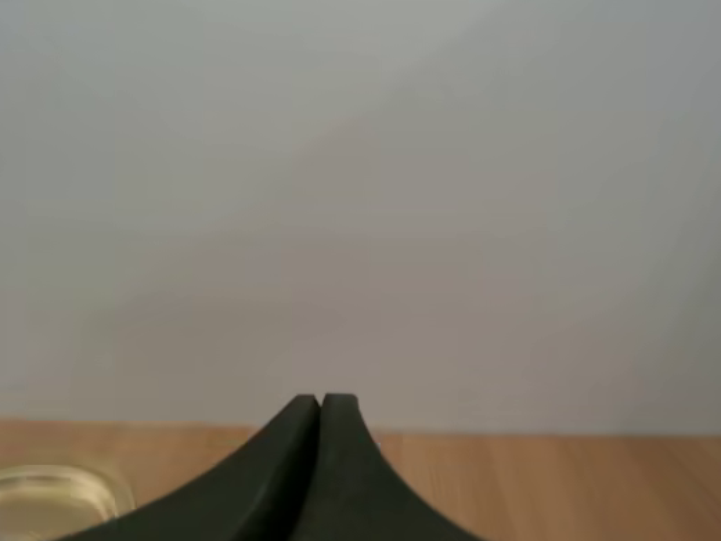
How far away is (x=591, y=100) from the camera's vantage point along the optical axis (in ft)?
1.352

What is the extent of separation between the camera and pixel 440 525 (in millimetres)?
63

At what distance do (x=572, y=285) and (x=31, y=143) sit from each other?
474 mm

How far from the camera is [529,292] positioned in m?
0.470

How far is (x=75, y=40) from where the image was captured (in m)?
0.420

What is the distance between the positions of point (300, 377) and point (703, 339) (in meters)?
0.375

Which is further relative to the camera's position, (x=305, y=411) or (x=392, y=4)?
(x=392, y=4)

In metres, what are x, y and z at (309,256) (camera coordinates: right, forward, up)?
(-0.044, 0.470, 0.012)

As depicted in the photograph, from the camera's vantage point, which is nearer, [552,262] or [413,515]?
[413,515]

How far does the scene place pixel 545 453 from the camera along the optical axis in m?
0.470

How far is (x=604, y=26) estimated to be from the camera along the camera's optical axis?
39.5 centimetres

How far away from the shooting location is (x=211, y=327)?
501 mm

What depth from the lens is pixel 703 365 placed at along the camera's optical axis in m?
0.484

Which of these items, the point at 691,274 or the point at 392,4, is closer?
the point at 392,4

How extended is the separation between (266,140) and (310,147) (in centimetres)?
3.6

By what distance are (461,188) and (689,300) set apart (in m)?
0.232

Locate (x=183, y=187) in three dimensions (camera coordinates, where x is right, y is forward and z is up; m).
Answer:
(-0.148, 0.456, 0.070)
